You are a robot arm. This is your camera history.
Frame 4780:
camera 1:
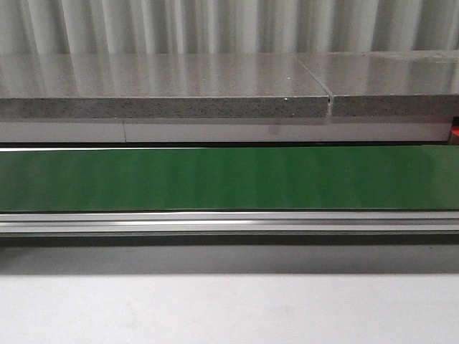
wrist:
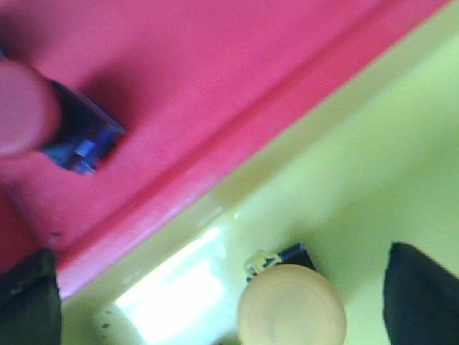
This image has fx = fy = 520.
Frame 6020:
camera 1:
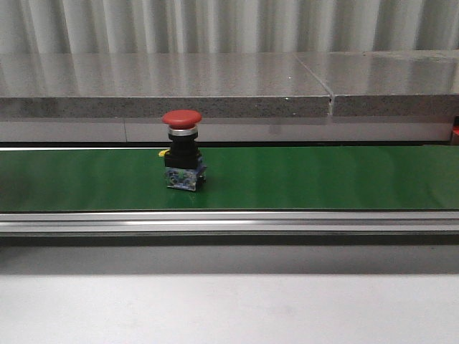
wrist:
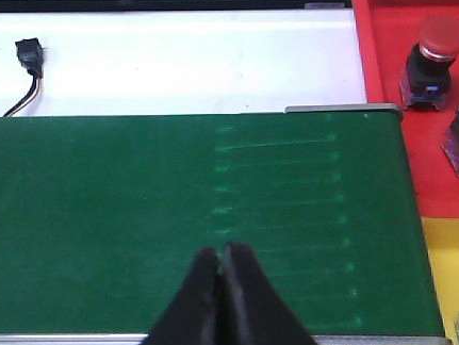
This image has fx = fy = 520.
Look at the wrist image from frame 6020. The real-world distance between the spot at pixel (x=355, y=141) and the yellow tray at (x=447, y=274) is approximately 11.4 cm.
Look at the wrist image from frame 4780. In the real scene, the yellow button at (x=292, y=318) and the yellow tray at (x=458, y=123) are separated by 13.2 cm, point to point.
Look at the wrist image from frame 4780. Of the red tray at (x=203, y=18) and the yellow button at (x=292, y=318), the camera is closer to the yellow button.
